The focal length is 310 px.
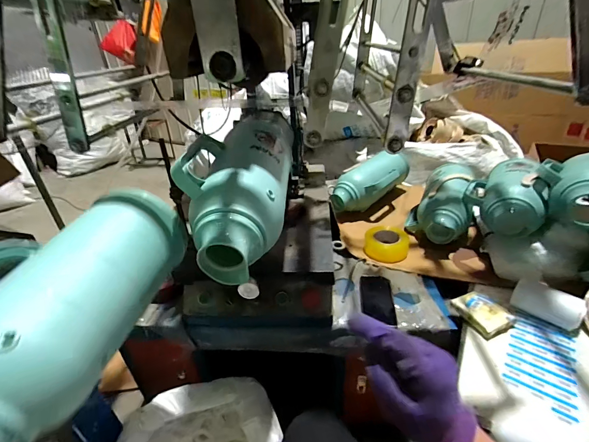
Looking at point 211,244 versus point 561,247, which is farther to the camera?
point 561,247

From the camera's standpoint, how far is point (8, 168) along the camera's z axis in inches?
22.99

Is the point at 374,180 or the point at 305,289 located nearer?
the point at 305,289

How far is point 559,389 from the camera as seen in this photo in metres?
0.534

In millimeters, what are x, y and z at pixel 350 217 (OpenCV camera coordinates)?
(199, -14, 1101)

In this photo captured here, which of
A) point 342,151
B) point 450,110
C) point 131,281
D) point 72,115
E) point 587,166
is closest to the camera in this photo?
point 131,281

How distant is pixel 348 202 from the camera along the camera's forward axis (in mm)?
1065

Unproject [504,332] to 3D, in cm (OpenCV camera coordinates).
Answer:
(44.2, 23.5, 64.9)

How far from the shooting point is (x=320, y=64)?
40.3 cm

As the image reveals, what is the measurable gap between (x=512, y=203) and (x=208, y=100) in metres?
0.999

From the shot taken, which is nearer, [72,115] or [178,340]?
[72,115]

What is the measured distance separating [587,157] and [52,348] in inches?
46.62

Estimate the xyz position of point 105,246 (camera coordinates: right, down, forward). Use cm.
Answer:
(-24.4, 3.3, 39.7)

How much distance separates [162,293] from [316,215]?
1.465 ft

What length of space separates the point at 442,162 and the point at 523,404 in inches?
40.04

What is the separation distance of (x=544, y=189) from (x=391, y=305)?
20.15 inches

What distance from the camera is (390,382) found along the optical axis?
11.29 inches

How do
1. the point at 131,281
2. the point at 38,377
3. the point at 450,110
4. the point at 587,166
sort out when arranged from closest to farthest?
the point at 38,377, the point at 131,281, the point at 587,166, the point at 450,110

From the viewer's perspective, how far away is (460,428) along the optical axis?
28.8 centimetres

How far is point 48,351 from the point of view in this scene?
29.3cm

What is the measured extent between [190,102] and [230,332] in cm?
82.0

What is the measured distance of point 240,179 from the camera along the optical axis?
45.4 cm

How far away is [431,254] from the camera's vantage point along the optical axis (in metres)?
0.918
